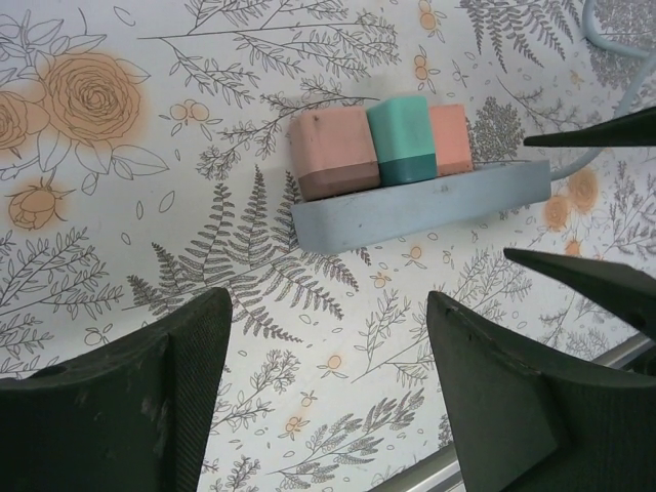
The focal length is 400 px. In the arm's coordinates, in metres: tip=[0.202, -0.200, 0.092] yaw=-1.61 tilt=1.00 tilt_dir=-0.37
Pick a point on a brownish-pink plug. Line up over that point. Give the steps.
Brownish-pink plug: pixel (333, 154)
Spot straight below the gripper: (262, 288)
Gap right in the image ≈ 0.028 m
Gap up in the image ≈ 0.070 m
Image right, in the arm's axes = (cos(yaw), sin(yaw)) = (cos(-1.61), sin(-1.61)) = (-0.039, -0.999)
Image up, in the arm's axes = (-sin(yaw), cos(yaw)) = (0.999, -0.039)
Move = gap right × image right + gap up × image up = 0.028 × (-0.039, -0.999) + 0.070 × (0.999, -0.039) = (0.069, -0.031) m
Goal = tip + move = (0.202, -0.200) + (0.069, -0.031) = (0.271, -0.231) m
Length of the move = √(0.069² + (-0.031)²) = 0.076 m
Already lined up (within 0.02 m)? 0.076 ≥ 0.02, so no
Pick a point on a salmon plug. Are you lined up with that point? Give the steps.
Salmon plug: pixel (450, 138)
Spot straight below the gripper: (262, 288)
Gap right in the image ≈ 0.105 m
Gap up in the image ≈ 0.089 m
Image right, in the arm's axes = (cos(yaw), sin(yaw)) = (cos(-1.61), sin(-1.61)) = (-0.039, -0.999)
Image up, in the arm's axes = (-sin(yaw), cos(yaw)) = (0.999, -0.039)
Move = gap right × image right + gap up × image up = 0.105 × (-0.039, -0.999) + 0.089 × (0.999, -0.039) = (0.085, -0.108) m
Goal = tip + move = (0.202, -0.200) + (0.085, -0.108) = (0.287, -0.308) m
Length of the move = √(0.085² + (-0.108)²) = 0.137 m
Lined up (within 0.02 m)? 0.137 ≥ 0.02, so no
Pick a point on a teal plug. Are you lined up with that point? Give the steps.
Teal plug: pixel (405, 138)
Spot straight below the gripper: (262, 288)
Gap right in the image ≈ 0.062 m
Gap up in the image ≈ 0.079 m
Image right, in the arm's axes = (cos(yaw), sin(yaw)) = (cos(-1.61), sin(-1.61)) = (-0.039, -0.999)
Image up, in the arm's axes = (-sin(yaw), cos(yaw)) = (0.999, -0.039)
Move = gap right × image right + gap up × image up = 0.062 × (-0.039, -0.999) + 0.079 × (0.999, -0.039) = (0.077, -0.065) m
Goal = tip + move = (0.202, -0.200) + (0.077, -0.065) = (0.279, -0.265) m
Length of the move = √(0.077² + (-0.065)²) = 0.101 m
Lined up (within 0.02 m)? 0.101 ≥ 0.02, so no
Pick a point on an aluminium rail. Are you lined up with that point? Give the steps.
Aluminium rail: pixel (615, 354)
Spot straight below the gripper: (262, 288)
Gap right in the image ≈ 0.336 m
Gap up in the image ≈ -0.067 m
Image right, in the arm's axes = (cos(yaw), sin(yaw)) = (cos(-1.61), sin(-1.61)) = (-0.039, -0.999)
Image up, in the arm's axes = (-sin(yaw), cos(yaw)) = (0.999, -0.039)
Move = gap right × image right + gap up × image up = 0.336 × (-0.039, -0.999) + (-0.067) × (0.999, -0.039) = (-0.080, -0.333) m
Goal = tip + move = (0.202, -0.200) + (-0.080, -0.333) = (0.122, -0.533) m
Length of the move = √((-0.080)² + (-0.333)²) = 0.342 m
Lined up (within 0.02 m)? 0.342 ≥ 0.02, so no
